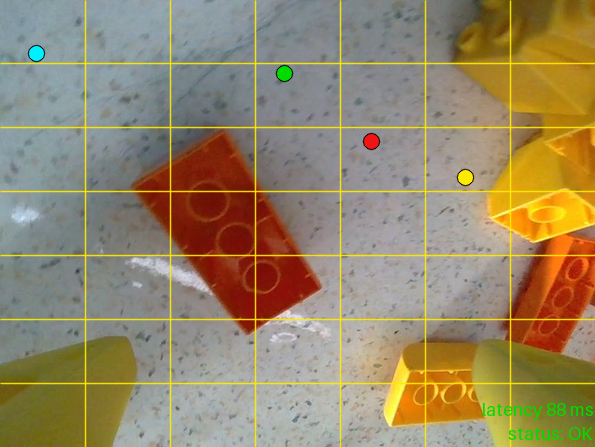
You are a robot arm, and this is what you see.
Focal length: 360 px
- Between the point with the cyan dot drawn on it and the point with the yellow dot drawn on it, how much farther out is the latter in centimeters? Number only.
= 5.2
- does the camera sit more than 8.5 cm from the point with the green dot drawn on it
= Yep
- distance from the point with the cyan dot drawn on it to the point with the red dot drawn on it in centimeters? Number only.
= 11.1
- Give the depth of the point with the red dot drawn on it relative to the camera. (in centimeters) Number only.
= 13.9
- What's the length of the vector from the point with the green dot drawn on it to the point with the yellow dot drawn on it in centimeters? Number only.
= 8.9
